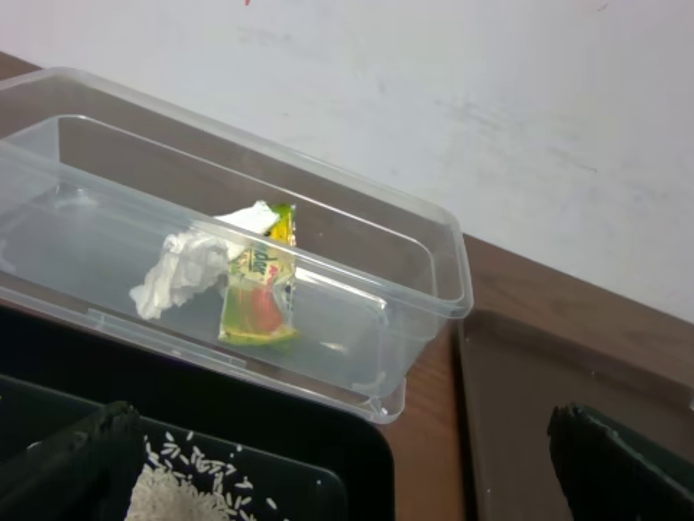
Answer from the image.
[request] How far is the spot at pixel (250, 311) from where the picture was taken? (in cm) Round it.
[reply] 29
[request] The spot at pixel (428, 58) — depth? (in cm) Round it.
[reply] 53
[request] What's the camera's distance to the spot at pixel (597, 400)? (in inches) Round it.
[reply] 17
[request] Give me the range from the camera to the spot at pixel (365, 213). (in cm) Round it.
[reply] 38
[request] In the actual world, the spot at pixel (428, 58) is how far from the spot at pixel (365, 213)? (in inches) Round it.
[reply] 10
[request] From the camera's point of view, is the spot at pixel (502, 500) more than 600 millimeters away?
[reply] nope
